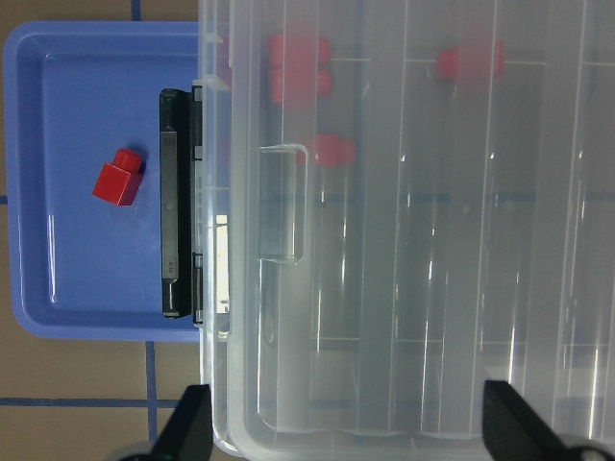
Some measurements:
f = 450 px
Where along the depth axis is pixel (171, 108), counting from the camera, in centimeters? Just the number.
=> 32.9
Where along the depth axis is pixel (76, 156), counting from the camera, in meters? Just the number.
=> 0.482
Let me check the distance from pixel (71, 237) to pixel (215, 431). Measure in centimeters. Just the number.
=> 31.2
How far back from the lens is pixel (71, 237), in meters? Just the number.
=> 0.490
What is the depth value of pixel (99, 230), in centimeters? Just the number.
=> 48.9
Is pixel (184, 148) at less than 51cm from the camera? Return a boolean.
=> true
